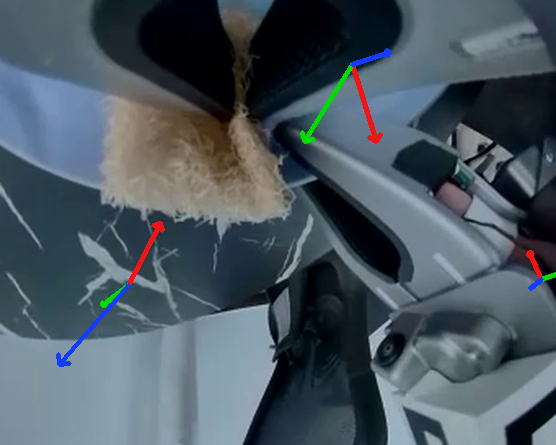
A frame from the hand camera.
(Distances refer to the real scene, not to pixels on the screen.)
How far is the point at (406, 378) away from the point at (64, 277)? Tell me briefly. Looks like 24.5 cm.
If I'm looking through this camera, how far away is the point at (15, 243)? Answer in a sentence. Its depth is about 12.3 cm.
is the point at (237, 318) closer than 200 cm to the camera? yes
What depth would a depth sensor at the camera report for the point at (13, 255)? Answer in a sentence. I'd estimate 12.8 cm.
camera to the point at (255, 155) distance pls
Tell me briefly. Looks like 11.0 cm.
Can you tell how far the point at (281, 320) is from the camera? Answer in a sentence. The camera is 71.1 cm from the point at (281, 320).
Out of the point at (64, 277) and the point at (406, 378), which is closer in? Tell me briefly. Looks like the point at (406, 378).
